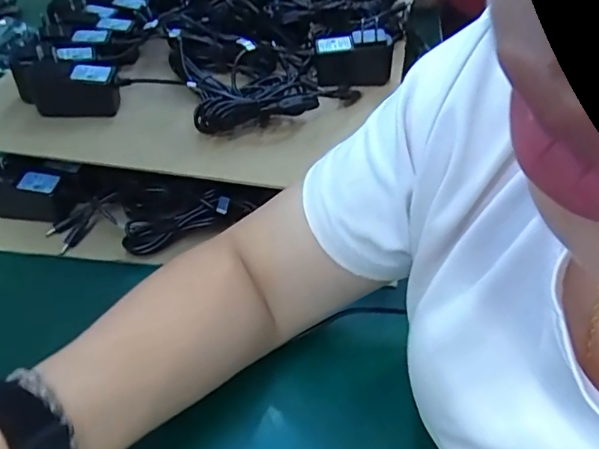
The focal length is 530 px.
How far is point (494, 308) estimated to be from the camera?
224 millimetres

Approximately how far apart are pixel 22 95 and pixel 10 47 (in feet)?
0.879

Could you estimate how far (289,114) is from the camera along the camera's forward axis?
46.0 centimetres

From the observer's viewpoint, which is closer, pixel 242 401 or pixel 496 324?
pixel 496 324

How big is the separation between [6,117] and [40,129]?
5.1 cm

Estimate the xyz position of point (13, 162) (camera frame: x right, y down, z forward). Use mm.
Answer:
(-241, -53, 448)

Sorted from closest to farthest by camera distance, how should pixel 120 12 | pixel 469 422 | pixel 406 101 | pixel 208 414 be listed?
pixel 469 422, pixel 406 101, pixel 208 414, pixel 120 12

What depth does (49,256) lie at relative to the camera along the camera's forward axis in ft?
1.476

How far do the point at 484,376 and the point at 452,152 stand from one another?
97mm

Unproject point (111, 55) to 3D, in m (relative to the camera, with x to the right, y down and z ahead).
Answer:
(-0.178, -0.160, 0.501)

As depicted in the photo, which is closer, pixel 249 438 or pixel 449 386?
pixel 449 386

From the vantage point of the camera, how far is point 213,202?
0.451m

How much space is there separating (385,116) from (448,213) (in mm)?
63

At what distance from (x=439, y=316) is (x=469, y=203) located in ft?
0.179

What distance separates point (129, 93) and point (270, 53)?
5.22 inches

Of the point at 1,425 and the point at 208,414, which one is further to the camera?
the point at 208,414

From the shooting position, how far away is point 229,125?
0.446 meters

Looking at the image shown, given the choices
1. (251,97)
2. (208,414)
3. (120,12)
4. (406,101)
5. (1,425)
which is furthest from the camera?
(120,12)

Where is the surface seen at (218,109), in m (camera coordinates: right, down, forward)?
(-0.067, -0.094, 0.436)

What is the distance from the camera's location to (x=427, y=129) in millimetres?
237

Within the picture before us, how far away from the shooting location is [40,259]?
1.480 ft

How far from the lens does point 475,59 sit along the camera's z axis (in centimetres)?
22.5

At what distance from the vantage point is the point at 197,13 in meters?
0.547
